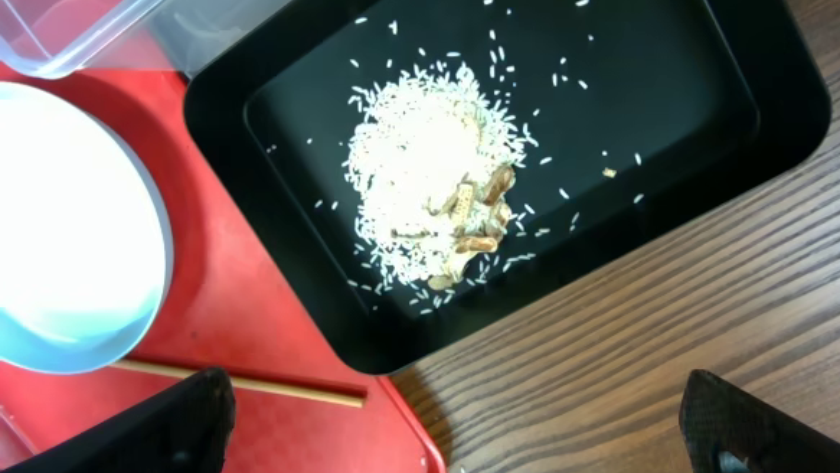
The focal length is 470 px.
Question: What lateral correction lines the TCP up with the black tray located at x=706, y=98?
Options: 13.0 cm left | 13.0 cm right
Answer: 13.0 cm right

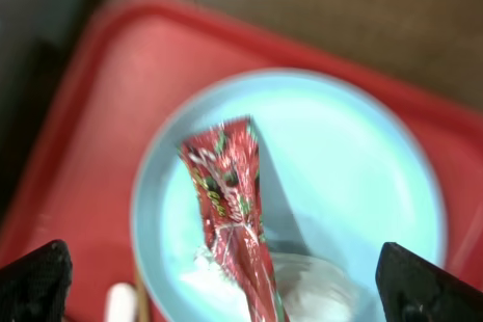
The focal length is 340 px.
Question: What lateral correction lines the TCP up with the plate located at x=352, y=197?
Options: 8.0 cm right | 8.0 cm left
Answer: 8.0 cm right

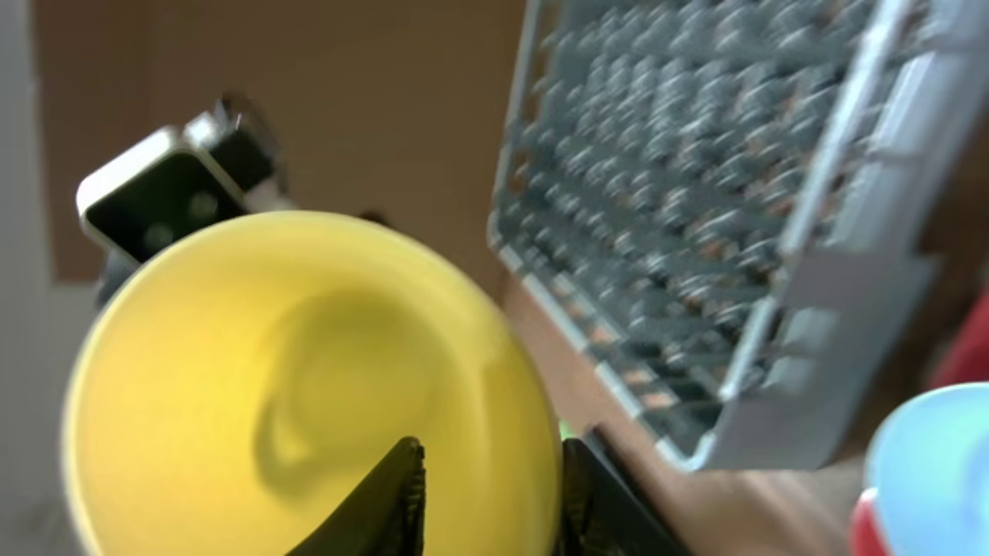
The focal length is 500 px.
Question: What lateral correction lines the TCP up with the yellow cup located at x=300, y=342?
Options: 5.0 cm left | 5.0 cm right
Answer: 5.0 cm left

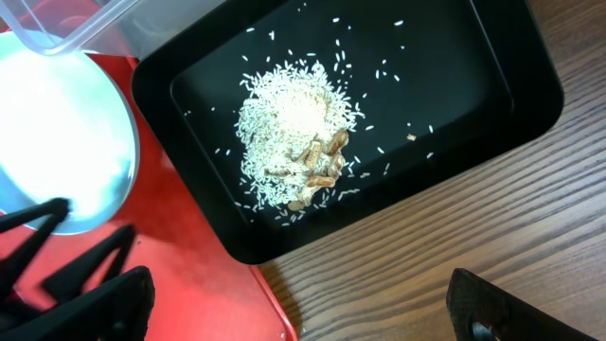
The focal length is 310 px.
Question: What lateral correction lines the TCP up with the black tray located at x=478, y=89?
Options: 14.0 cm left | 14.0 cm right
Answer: 14.0 cm right

